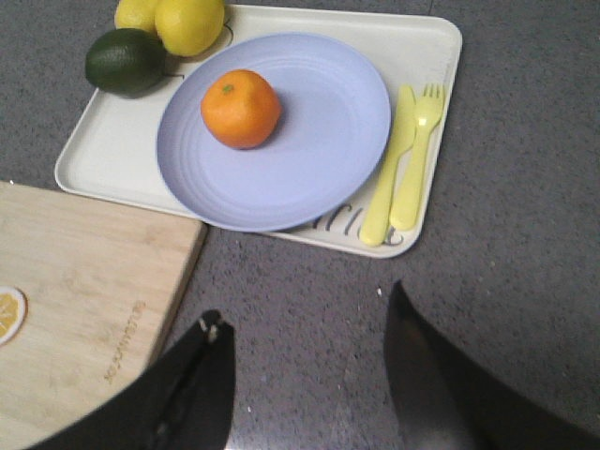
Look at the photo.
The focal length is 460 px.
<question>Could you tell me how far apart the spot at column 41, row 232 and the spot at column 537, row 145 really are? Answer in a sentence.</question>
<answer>The spot at column 41, row 232 and the spot at column 537, row 145 sit about 46.3 centimetres from each other.</answer>
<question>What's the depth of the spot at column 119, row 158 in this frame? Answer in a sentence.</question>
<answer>From where the picture was taken, the spot at column 119, row 158 is about 48.3 centimetres away.</answer>
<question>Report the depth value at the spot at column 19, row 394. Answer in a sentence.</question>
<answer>Looking through the camera, the spot at column 19, row 394 is about 38.9 centimetres away.</answer>
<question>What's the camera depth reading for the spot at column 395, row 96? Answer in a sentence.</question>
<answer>From the viewpoint of this photo, the spot at column 395, row 96 is 45.0 centimetres away.</answer>
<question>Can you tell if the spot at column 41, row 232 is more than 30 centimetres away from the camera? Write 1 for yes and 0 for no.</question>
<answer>1</answer>
